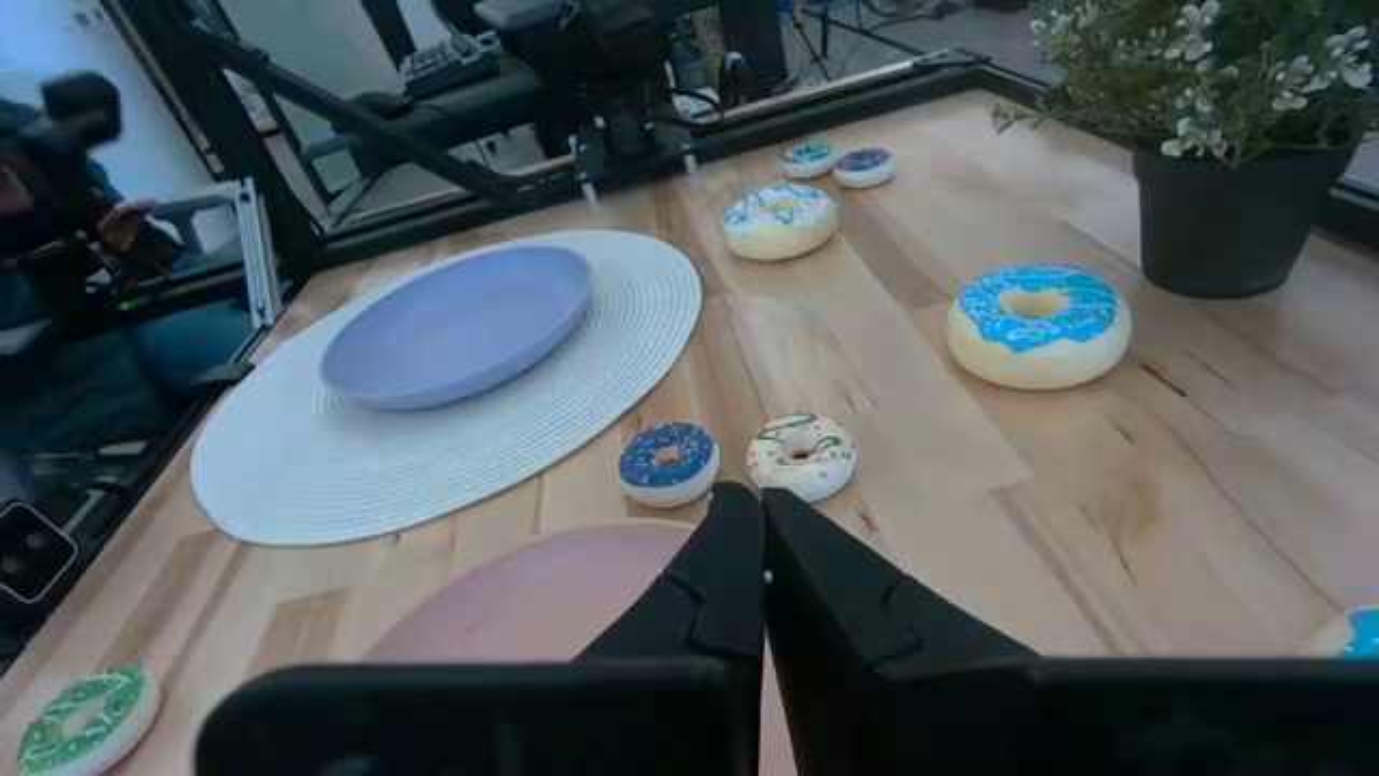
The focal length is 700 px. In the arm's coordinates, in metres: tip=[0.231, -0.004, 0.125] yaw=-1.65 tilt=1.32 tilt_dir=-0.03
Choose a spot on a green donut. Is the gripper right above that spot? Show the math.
Green donut: at (89, 729)
Spot straight below the gripper: below the picture
Offset right in the picture ≈ -0.281 m
Offset up in the picture ≈ 0.068 m
Picture right, in the arm's axes = (cos(yaw), sin(yaw)) = (cos(-1.65), sin(-1.65)) = (-0.079, -0.997)
Picture up, in the arm's axes = (-sin(yaw), cos(yaw)) = (0.997, -0.079)
Move = offset right * picture right + offset up * picture up = -0.281 * (-0.079, -0.997) + 0.068 * (0.997, -0.079) = (0.090, 0.275) m
Goal = tip + move = (0.231, -0.004) + (0.090, 0.275) = (0.321, 0.271) m
Distance to move = sqrt(0.090^2 + 0.275^2) = 0.289 m
Lined up (within 0.02 m)? 0.289 >= 0.02, so no
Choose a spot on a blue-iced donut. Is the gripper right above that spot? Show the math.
Blue-iced donut: at (669, 466)
Spot straight below the gripper: below the picture
Offset right in the picture ≈ -0.047 m
Offset up in the picture ≈ 0.167 m
Picture right, in the arm's axes = (cos(yaw), sin(yaw)) = (cos(-1.65), sin(-1.65)) = (-0.079, -0.997)
Picture up, in the arm's axes = (-sin(yaw), cos(yaw)) = (0.997, -0.079)
Move = offset right * picture right + offset up * picture up = -0.047 * (-0.079, -0.997) + 0.167 * (0.997, -0.079) = (0.170, 0.034) m
Goal = tip + move = (0.231, -0.004) + (0.170, 0.034) = (0.401, 0.030) m
Distance to move = sqrt(0.170^2 + 0.034^2) = 0.173 m
Lined up (within 0.02 m)? 0.173 >= 0.02, so no
